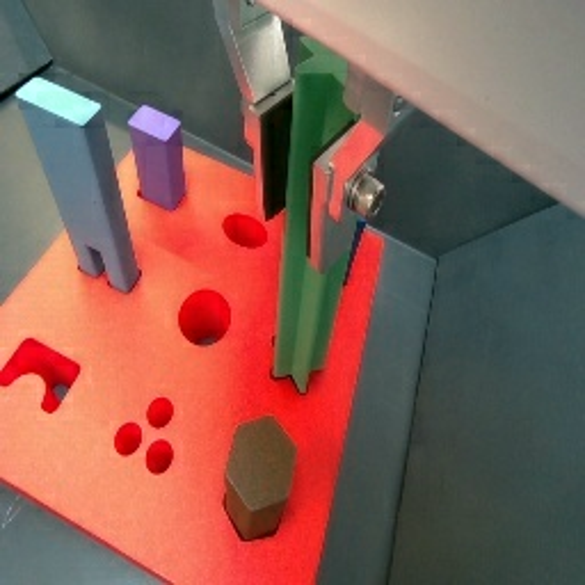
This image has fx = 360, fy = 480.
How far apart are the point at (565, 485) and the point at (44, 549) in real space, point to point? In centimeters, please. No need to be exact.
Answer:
~30 cm
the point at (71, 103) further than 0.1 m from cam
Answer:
yes
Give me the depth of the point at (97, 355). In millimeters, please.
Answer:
~224 mm
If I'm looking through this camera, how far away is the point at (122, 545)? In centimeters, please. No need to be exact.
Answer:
~18 cm
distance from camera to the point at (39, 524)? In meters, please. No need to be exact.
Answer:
~0.22 m
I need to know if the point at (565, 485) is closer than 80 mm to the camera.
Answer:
no
